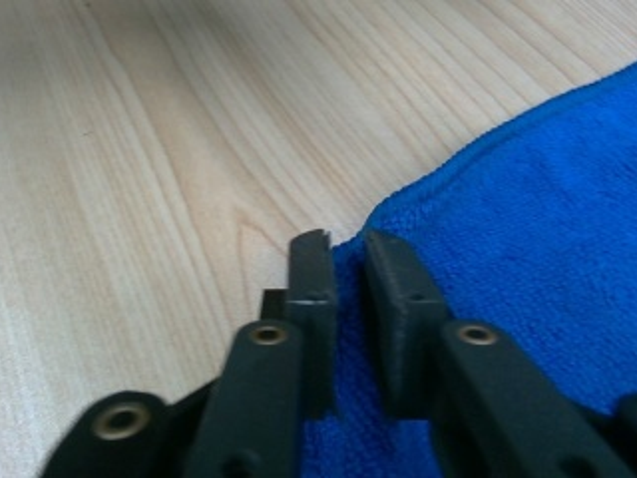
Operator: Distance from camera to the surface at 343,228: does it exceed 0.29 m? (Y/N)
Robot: N
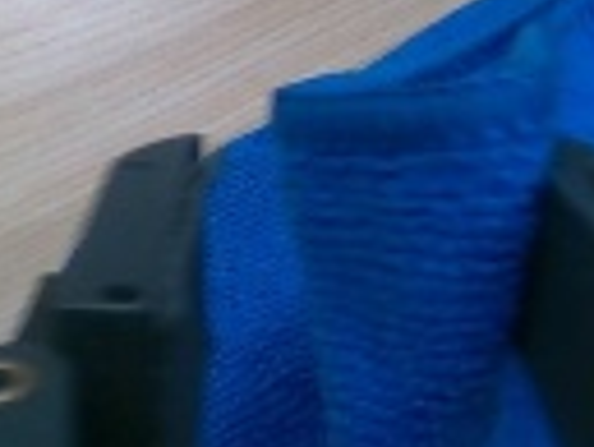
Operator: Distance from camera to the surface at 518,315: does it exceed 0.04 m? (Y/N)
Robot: Y
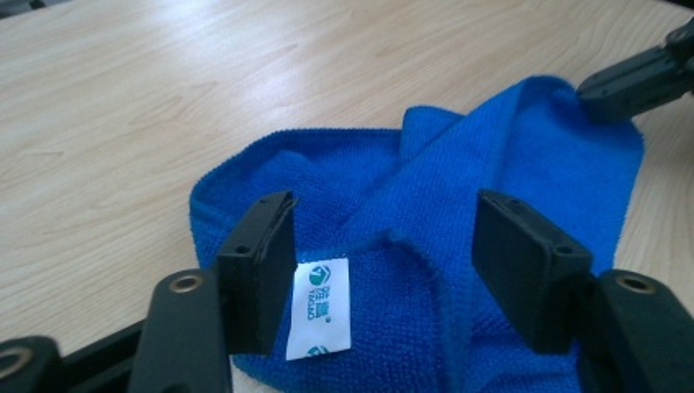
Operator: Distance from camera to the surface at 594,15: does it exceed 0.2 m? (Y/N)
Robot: Y
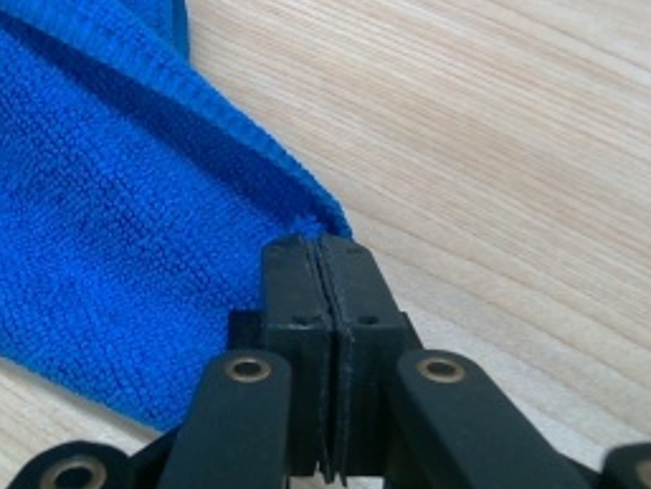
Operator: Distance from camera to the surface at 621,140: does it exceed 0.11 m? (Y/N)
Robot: Y
